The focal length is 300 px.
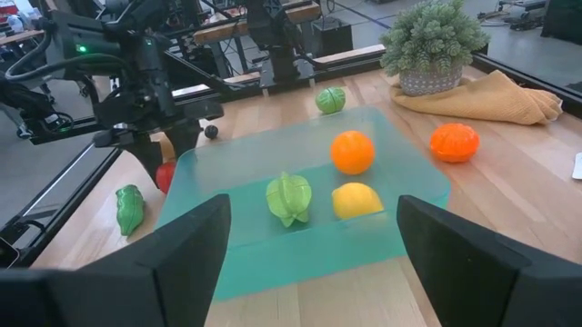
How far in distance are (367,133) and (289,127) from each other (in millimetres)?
102

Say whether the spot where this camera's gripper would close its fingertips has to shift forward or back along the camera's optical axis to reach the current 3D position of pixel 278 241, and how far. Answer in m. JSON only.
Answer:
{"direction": "forward", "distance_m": 0.116}

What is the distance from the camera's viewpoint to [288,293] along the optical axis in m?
0.258

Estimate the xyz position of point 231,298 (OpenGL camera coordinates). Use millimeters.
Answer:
(-53, -124, -266)

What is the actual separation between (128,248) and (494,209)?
0.329m

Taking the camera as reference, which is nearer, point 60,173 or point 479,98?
point 479,98

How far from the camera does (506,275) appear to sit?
6.2cm

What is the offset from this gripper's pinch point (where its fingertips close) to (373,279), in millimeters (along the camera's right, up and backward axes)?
(61, -82, -143)

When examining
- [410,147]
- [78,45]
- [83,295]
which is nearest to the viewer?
[83,295]

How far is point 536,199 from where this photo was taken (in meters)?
0.289

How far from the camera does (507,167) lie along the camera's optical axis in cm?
33.2

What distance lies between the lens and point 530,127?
37.8cm

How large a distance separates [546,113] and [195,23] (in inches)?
76.47

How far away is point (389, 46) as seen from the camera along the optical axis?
1.496 feet

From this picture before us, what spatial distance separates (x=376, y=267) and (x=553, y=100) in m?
0.323

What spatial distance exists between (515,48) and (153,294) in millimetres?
3436

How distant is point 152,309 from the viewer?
0.185ft

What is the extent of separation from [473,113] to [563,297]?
433 mm

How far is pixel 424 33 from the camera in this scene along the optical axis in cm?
41.1

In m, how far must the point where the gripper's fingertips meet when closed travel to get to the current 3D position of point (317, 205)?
0.240

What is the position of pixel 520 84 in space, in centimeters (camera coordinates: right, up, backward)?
(33.0, 11.1, -41.8)

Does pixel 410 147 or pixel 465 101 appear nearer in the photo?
pixel 410 147

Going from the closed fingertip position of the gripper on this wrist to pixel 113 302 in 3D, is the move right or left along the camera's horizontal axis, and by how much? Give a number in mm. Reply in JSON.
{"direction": "left", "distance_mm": 38}

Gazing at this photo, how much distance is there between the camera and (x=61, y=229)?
16.06 inches

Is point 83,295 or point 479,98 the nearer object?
point 83,295

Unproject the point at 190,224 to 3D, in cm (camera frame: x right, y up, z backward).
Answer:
(-2.6, -1.7, -7.7)

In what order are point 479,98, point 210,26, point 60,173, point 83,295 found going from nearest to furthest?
point 83,295, point 479,98, point 210,26, point 60,173
